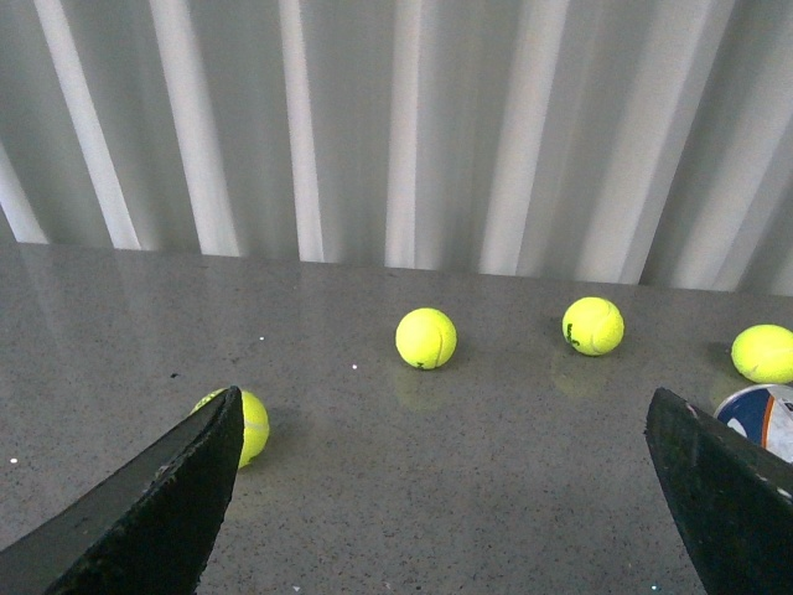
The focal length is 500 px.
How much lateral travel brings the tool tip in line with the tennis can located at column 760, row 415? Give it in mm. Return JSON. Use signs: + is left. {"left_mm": -264}
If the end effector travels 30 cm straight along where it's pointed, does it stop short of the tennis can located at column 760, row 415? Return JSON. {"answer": false}
